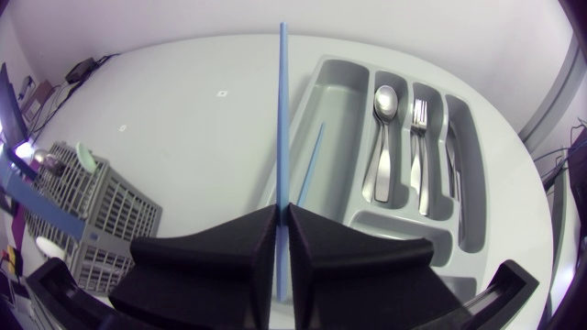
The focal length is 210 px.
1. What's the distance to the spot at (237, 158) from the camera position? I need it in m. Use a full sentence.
The range from the camera to the spot at (237, 158) is 0.283 m.
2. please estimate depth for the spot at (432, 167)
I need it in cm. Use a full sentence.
In this image, the depth of the spot at (432, 167) is roughly 24.4 cm.
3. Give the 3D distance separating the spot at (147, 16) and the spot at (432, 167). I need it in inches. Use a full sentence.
The segment joining the spot at (147, 16) and the spot at (432, 167) has a length of 34.2 in.
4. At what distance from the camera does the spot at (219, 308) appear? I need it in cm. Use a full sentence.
The distance from the camera to the spot at (219, 308) is 3.2 cm.
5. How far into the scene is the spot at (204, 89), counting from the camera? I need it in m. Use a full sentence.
In this image, the depth of the spot at (204, 89) is roughly 0.377 m.
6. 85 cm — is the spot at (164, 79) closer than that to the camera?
yes
